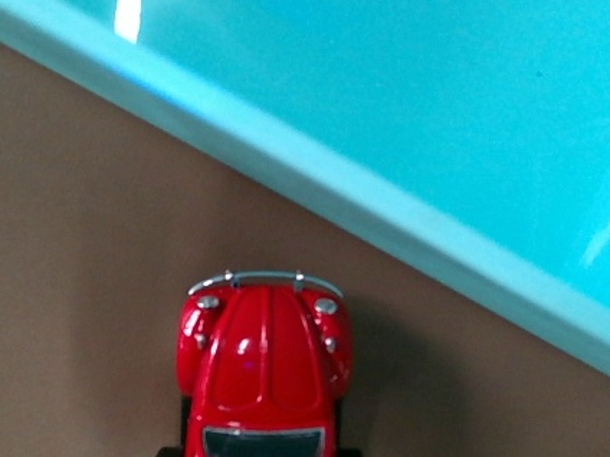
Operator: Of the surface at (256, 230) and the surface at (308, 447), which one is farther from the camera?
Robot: the surface at (256, 230)
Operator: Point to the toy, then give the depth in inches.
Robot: (261, 404), 5.1 inches
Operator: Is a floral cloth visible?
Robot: no
